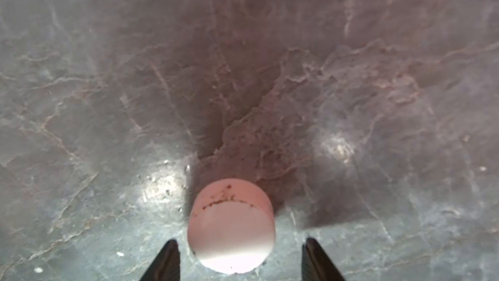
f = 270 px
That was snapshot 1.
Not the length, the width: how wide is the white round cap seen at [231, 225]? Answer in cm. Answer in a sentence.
My estimate is 3.0 cm.

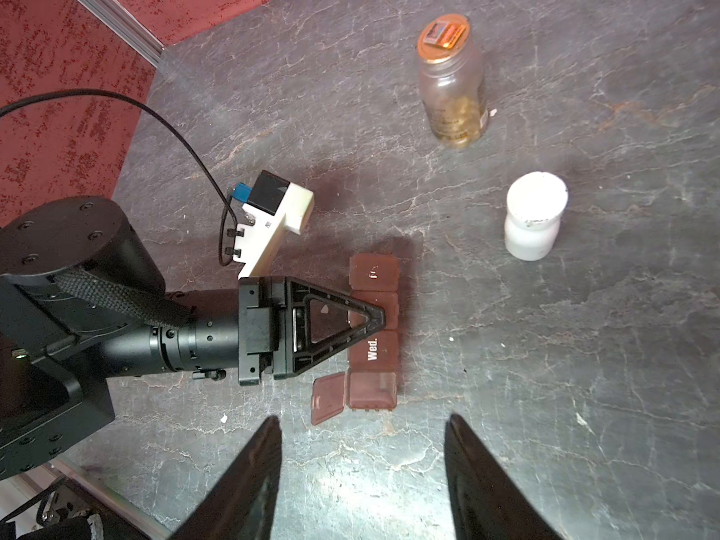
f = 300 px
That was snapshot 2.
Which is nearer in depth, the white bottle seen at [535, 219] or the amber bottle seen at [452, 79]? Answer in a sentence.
Pretty sure it's the white bottle.

